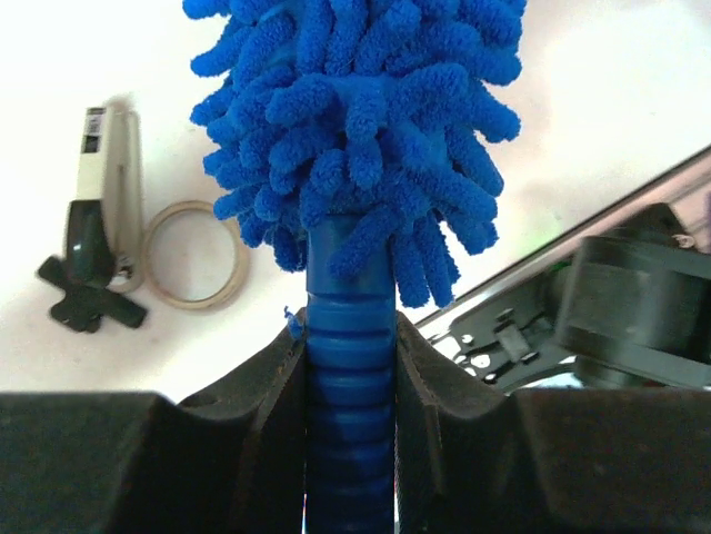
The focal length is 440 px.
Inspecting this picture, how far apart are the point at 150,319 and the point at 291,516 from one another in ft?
1.089

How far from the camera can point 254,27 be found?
110 millimetres

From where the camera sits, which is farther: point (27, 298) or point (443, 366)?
point (27, 298)

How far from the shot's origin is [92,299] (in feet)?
1.216

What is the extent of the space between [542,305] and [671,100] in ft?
0.640

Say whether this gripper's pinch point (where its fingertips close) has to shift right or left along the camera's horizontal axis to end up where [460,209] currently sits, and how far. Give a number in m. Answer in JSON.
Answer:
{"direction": "right", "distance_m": 0.028}

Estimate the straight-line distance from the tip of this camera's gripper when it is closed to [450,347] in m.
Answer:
0.232

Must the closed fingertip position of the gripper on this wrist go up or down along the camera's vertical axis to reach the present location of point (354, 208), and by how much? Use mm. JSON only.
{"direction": "up", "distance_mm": 32}

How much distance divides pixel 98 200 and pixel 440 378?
1.084ft

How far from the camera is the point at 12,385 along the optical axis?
15.26 inches

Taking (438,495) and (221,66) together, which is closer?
(438,495)

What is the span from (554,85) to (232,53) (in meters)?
0.322

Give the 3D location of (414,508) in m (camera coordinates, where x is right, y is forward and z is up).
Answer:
(0.011, 0.080, -0.045)

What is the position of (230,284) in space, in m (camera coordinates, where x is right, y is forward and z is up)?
(-0.105, 0.364, -0.015)

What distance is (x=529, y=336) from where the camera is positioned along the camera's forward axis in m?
0.348

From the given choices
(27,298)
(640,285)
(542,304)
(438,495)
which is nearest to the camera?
(438,495)

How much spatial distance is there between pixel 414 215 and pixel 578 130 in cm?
31.4

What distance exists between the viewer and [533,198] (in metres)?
0.355

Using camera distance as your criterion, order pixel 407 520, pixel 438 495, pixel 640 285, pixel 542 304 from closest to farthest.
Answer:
1. pixel 438 495
2. pixel 407 520
3. pixel 640 285
4. pixel 542 304

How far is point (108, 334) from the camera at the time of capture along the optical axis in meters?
0.381

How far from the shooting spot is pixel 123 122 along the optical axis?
1.189ft

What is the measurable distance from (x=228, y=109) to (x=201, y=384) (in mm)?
320

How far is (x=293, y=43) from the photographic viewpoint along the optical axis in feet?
0.350

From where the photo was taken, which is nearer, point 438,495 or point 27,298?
point 438,495

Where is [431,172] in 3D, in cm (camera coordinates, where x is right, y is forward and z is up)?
(1.8, 10.3, 2.2)

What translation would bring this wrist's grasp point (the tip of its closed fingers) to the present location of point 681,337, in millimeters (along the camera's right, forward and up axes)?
(164, 65, -17)

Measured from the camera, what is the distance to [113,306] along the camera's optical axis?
14.64 inches
